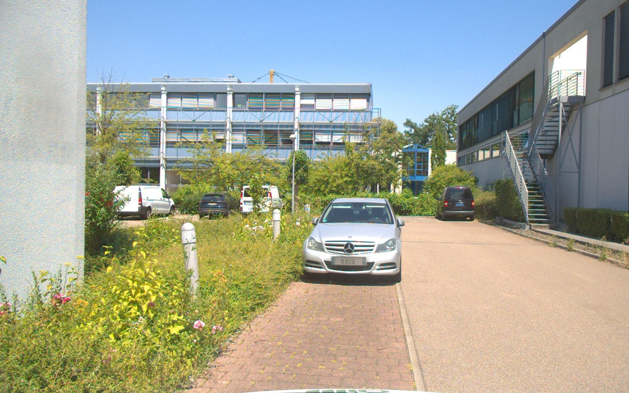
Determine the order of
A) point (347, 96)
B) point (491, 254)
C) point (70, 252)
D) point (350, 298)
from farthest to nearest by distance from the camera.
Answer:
point (347, 96) → point (491, 254) → point (70, 252) → point (350, 298)

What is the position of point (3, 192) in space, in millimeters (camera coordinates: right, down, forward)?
(-5061, -11, 8466)

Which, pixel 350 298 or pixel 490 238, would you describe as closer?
pixel 350 298

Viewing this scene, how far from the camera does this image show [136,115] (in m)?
40.9

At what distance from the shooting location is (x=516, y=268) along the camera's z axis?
11.4 m

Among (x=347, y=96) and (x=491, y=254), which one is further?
(x=347, y=96)

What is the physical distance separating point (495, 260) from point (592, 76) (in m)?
12.5

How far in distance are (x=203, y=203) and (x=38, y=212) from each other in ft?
69.5

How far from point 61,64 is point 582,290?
10032 mm

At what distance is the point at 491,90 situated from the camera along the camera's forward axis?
132 feet

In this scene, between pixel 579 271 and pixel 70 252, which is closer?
pixel 70 252

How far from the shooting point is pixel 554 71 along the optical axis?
1053 inches

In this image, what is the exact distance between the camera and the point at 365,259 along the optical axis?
29.5 ft

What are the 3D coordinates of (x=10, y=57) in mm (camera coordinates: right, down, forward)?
(-4998, -2095, 8555)

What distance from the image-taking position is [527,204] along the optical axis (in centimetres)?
2203

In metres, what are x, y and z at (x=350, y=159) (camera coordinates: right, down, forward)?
(2.02, -2.17, 35.19)

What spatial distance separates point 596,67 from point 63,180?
19.7 m

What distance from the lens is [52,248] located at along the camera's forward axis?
9.71 meters

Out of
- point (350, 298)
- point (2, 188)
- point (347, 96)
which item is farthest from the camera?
point (347, 96)

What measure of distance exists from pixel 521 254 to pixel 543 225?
821 centimetres

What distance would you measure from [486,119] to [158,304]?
41.1 metres

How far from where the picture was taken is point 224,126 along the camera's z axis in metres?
46.8

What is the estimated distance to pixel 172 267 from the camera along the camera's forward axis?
7390mm
